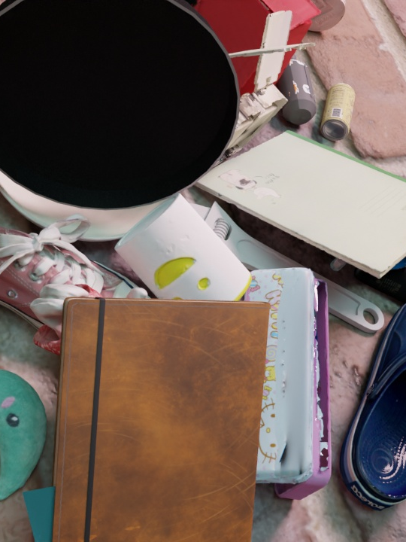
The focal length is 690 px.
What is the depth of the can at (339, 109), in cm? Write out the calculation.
Endpoints: (343, 83), (332, 141)
True size ≈ 8.1 cm
Apparent size = √((343 − 332)² + (141 − 83)²) = 59 px
Distance from the camera = focal length × true size / apparent size = 690 × 8.1 / 59 = 94.7 cm
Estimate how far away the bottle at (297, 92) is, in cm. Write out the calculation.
Endpoints: (292, 58), (300, 125)
True size ≈ 8.9 cm
Apparent size = √((300 − 292)² + (125 − 58)²) = 67 px
Distance from the camera = focal length × true size / apparent size = 690 × 8.9 / 67 = 91.7 cm
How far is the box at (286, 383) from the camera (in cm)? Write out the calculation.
Endpoints: (284, 268), (293, 499)
True size ≈ 21.7 cm
Apparent size = √((293 − 284)² + (499 − 268)²) = 231 px
Distance from the camera = focal length × true size / apparent size = 690 × 21.7 / 231 = 64.8 cm
